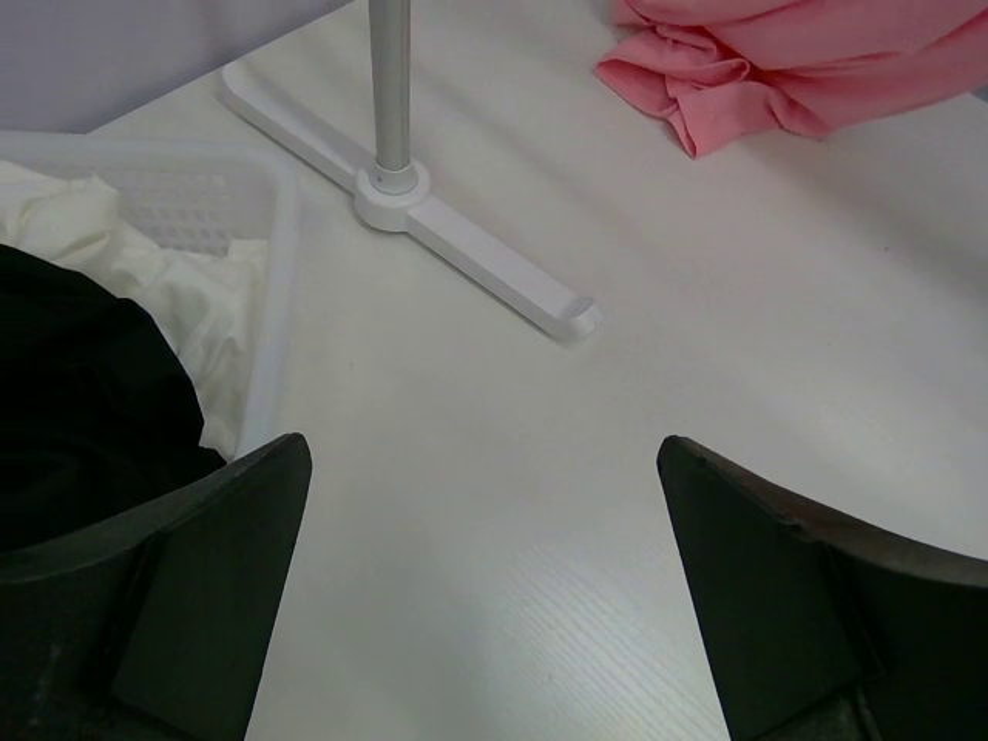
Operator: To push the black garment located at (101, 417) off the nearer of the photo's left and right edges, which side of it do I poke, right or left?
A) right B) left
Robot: A
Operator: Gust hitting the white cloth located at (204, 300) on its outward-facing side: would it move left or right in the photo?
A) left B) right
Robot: B
